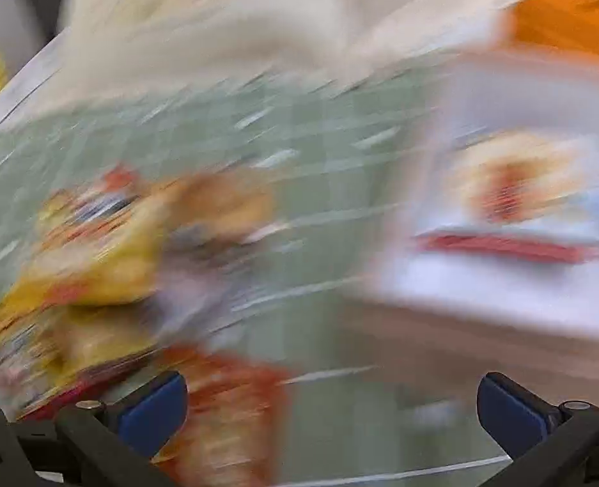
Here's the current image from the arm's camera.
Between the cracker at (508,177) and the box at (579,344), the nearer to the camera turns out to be the box.
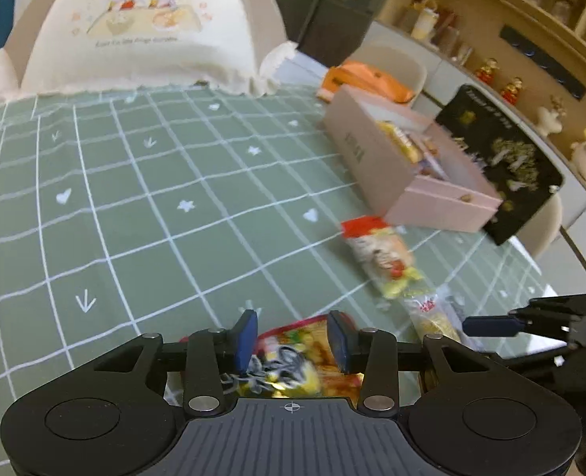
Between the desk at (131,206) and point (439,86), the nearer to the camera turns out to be the desk at (131,206).
